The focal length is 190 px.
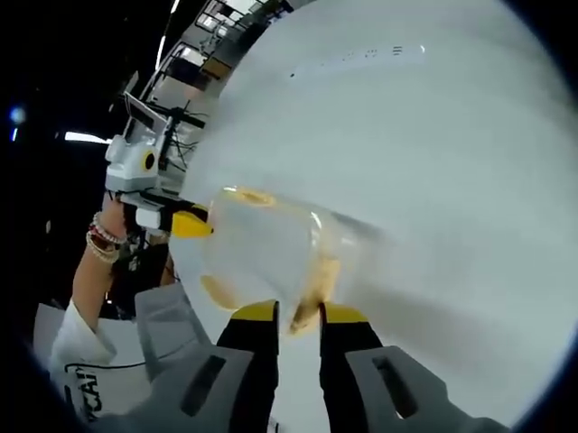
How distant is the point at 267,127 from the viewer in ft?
1.039

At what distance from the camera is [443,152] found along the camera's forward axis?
13.0 centimetres

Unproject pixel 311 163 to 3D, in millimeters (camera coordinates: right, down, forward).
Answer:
(19, -71, 233)

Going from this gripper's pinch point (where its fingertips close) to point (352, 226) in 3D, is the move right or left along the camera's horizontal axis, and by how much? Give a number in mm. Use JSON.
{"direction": "right", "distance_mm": 45}

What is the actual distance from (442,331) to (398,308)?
5.1 cm

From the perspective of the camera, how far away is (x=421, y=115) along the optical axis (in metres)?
0.146

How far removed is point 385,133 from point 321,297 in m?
0.172

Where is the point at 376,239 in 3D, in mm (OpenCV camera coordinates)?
(74, 18, 165)

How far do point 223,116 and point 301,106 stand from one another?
36.8 cm

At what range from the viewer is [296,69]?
0.306 metres

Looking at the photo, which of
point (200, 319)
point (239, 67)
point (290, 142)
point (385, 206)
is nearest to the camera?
point (385, 206)

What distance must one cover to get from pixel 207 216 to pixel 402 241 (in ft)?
0.769

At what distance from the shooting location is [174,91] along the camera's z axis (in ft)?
13.386

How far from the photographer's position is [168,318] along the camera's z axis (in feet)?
1.269

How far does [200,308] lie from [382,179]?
45.5 cm

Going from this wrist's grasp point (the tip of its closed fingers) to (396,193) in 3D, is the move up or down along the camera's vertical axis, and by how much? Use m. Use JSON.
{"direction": "up", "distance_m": 0.080}

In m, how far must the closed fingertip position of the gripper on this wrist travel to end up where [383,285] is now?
0.072

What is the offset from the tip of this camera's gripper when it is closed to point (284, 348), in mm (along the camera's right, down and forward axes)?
(-25, 111, 79)

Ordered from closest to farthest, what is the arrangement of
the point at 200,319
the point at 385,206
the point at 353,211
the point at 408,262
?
the point at 408,262 → the point at 385,206 → the point at 353,211 → the point at 200,319

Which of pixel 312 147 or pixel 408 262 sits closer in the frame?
pixel 408 262

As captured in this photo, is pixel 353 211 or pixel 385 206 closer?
pixel 385 206

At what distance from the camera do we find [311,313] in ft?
0.396

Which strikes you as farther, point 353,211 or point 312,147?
point 312,147

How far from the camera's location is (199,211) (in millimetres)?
242

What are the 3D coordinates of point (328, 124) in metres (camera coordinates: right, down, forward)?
(0.042, -0.124, 0.225)

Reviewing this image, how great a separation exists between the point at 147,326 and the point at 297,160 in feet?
1.747

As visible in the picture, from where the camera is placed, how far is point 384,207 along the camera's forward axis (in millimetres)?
165
